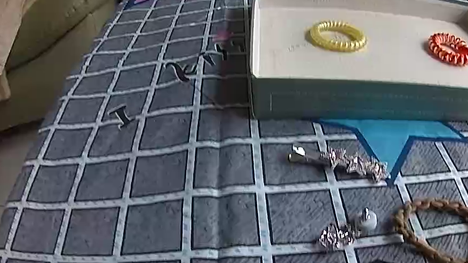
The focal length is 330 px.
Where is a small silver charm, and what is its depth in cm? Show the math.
Position in the image: (337, 158)
Endpoints: (292, 149), (386, 172)
Size in pixels = √((386 − 292)² + (172 − 149)²) = 97 px
True size ≈ 6.1 cm
Depth = focal length × true size / size in pixels = 330 × 6.1 / 97 = 20.8 cm
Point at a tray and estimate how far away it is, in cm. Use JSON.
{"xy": [456, 97], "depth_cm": 21.5}
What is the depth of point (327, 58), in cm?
27.9
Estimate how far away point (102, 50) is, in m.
0.306
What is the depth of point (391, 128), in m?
0.228
